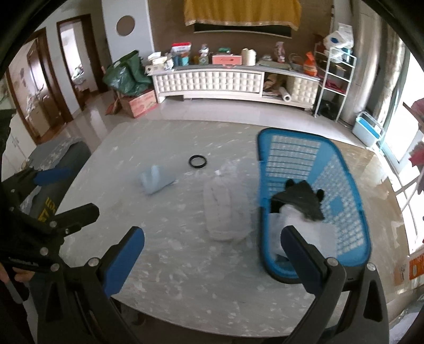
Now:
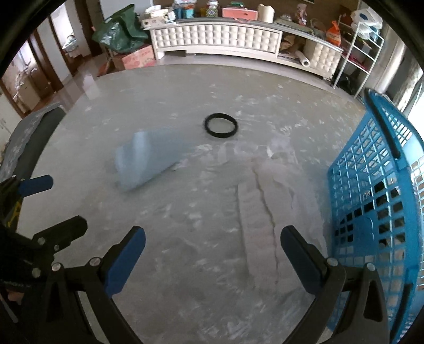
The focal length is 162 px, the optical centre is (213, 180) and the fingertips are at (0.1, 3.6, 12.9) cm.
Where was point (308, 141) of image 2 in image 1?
[251, 165]
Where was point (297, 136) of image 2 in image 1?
[243, 163]
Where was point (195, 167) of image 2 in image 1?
[183, 183]
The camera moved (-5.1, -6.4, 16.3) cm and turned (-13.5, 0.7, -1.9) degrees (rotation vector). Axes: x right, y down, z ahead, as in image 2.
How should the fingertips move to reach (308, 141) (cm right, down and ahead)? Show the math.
Same point in image 1: (251, 165)
Lens distortion: too large to triangulate
Estimated depth ≈ 19.9 cm
Right of the camera ≈ 13.6 cm
Down from the camera ≈ -5.6 cm
Offset = (right, down, depth) − fingertips = (13.6, -5.6, 19.9) − (0.1, 3.6, 12.9) = (13.5, -9.2, 7.0) cm
Between the fingers? no
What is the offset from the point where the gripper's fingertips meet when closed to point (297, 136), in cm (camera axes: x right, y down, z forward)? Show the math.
Same point in image 1: (243, 163)
Lens distortion: too large to triangulate
Estimated depth ≈ 20.3 cm
Right of the camera ≈ 11.9 cm
Down from the camera ≈ -6.2 cm
Offset = (right, down, depth) − fingertips = (11.9, -6.2, 20.3) − (0.1, 3.6, 12.9) = (11.8, -9.8, 7.4) cm
Between the fingers? no
